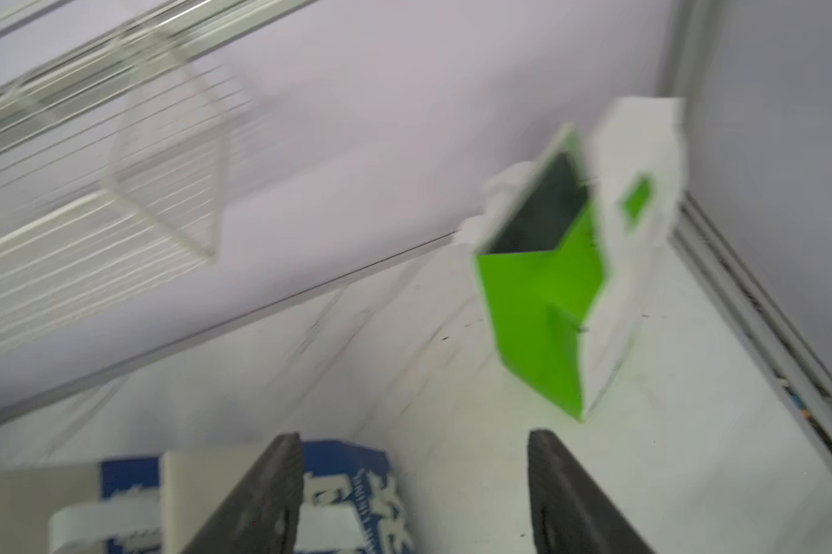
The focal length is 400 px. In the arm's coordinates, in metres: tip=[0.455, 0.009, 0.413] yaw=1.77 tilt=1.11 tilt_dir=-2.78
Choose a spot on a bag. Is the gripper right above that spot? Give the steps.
Bag: pixel (533, 309)
Where the gripper would land: (533, 516)
Gap right in the image ≈ 0.032 m
Gap up in the image ≈ 0.110 m
Image right, in the arm's axes = (cos(yaw), sin(yaw)) = (cos(1.77), sin(1.77)) = (-0.198, 0.980)
Image up, in the arm's axes = (-sin(yaw), cos(yaw)) = (-0.980, -0.198)
Move = gap right * image right + gap up * image up = 0.032 * (-0.198, 0.980) + 0.110 * (-0.980, -0.198) = (-0.114, 0.010) m
New position = tip + move = (0.455, 0.009) + (-0.114, 0.010) = (0.341, 0.019) m
Length of the move = sqrt((-0.114)^2 + 0.010^2) = 0.114 m
Lined up (within 0.02 m)? 0.114 >= 0.02, so no
